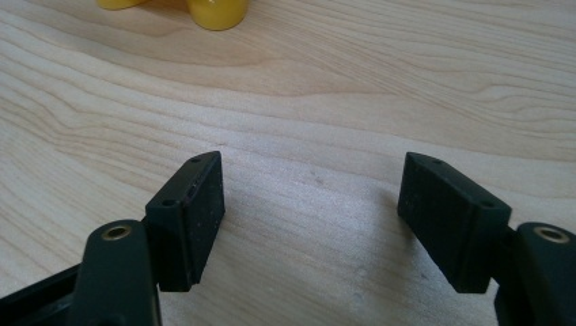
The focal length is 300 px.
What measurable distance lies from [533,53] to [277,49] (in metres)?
0.127

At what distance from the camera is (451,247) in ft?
0.231

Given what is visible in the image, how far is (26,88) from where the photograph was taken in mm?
134

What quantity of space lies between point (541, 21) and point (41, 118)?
0.823 ft

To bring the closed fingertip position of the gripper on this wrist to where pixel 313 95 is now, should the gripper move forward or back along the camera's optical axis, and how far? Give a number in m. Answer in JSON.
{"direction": "forward", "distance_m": 0.020}

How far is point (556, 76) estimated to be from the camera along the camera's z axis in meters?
0.138

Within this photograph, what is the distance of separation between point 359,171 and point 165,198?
0.241ft

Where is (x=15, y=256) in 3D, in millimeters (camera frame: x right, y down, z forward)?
(-92, 32, 99)

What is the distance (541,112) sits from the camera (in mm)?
128

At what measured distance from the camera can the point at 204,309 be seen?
0.092 meters

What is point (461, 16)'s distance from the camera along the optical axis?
0.523ft

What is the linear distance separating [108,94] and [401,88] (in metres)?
0.133

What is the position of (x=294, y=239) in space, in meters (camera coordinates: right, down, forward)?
(0.002, 0.027, 0.102)

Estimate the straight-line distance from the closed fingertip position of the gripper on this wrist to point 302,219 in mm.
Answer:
16

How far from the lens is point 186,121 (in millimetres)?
125

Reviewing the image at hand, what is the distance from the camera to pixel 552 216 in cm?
10.6

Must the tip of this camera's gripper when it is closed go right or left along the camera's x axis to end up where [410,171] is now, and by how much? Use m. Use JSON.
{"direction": "right", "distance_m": 0.027}

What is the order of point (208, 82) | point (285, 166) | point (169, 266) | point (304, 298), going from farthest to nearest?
point (208, 82) → point (285, 166) → point (304, 298) → point (169, 266)

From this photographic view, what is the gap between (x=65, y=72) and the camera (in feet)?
0.456

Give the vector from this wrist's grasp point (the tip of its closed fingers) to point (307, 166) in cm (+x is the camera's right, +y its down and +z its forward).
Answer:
(-0.1, -0.5, 0.3)

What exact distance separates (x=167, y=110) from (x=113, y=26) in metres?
0.069

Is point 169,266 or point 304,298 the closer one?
point 169,266

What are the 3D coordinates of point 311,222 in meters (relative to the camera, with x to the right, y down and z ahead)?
(0.009, 0.021, 0.105)

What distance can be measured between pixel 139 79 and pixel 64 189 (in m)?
0.058

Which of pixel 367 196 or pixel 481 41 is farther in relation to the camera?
pixel 481 41

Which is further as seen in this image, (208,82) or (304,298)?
(208,82)

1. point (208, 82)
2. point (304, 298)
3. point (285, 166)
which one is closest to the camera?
point (304, 298)
